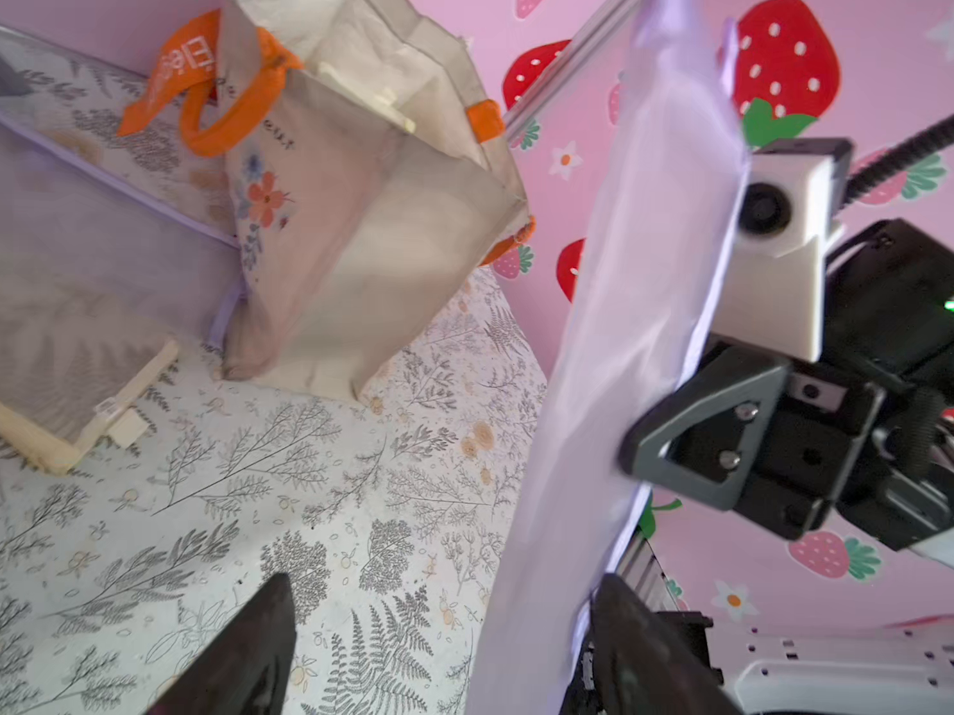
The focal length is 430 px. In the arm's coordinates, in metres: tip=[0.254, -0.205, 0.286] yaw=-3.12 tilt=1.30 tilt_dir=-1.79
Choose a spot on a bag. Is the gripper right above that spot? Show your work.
Bag: at (377, 192)
Spot straight below the gripper: (142, 700)
Offset right in the image ≈ -0.010 m (measured in the arm's xy plane; from this camera angle, the point appears right of the landing spot)
Offset up in the image ≈ 0.234 m
Image right, in the arm's axes = (cos(yaw), sin(yaw)) = (cos(-3.12), sin(-3.12)) = (-1.000, -0.022)
Image up, in the arm's axes = (-sin(yaw), cos(yaw)) = (0.022, -1.000)
Move = offset right × image right + offset up × image up = -0.010 × (-1.000, -0.022) + 0.234 × (0.022, -1.000) = (0.015, -0.234) m
Target = tip + move = (0.254, -0.205) + (0.015, -0.234) = (0.269, -0.439) m
Length of the move = √(0.015² + (-0.234)²) = 0.234 m
Lined up (within 0.02 m)? 0.234 ≥ 0.02, so no
